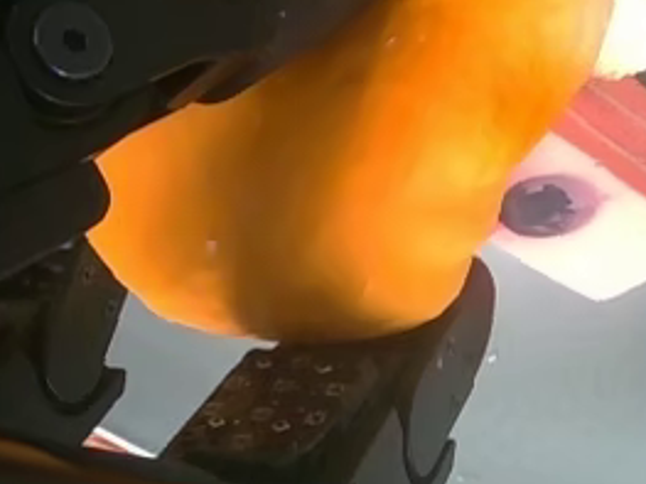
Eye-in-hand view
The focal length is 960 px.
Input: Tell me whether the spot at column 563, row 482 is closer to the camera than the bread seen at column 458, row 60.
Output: No.
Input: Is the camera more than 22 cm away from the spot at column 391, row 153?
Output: No.
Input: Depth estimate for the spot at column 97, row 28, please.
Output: Approximately 7.8 cm.
